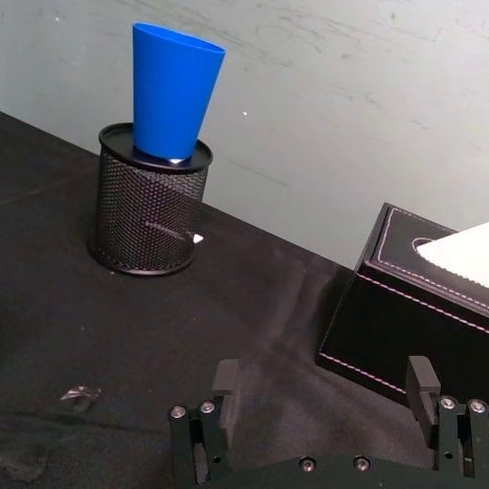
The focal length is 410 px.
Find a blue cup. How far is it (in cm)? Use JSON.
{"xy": [176, 65], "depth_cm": 26.3}
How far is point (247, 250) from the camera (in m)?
0.41
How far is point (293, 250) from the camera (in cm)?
43.4
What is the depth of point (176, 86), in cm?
27.1
